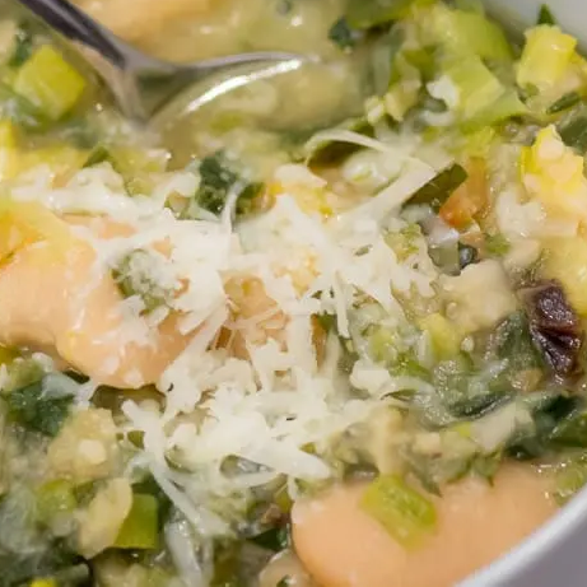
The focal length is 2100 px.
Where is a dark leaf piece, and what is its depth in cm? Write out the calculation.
Pixel: (553, 326)
Endpoints: (537, 284), (571, 374)
Span in the image = √((571 − 537)² + (374 − 284)²) = 96 px
True span ≈ 1.0 cm
Distance from the camera = focal length × true span ÷ span in the image = 2100 × 1.0 ÷ 96 = 21.9 cm
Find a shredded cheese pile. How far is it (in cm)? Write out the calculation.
Pixel: (275, 367)
Endpoints: (195, 176), (271, 481)
Span in the image = √((271 − 195)² + (481 − 176)²) = 314 px
True span ≈ 3.3 cm
Distance from the camera = focal length × true span ÷ span in the image = 2100 × 3.3 ÷ 314 = 22.1 cm
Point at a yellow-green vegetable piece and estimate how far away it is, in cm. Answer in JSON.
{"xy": [582, 274], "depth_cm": 22.1}
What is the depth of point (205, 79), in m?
0.26
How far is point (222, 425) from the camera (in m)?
0.21
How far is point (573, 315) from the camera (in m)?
0.22
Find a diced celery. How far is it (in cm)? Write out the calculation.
Pixel: (466, 33)
Endpoints: (425, 17), (509, 50)
Span in the image = √((509 − 425)² + (50 − 17)²) = 90 px
True span ≈ 1.1 cm
Distance from the camera = focal length × true span ÷ span in the image = 2100 × 1.1 ÷ 90 = 25.7 cm
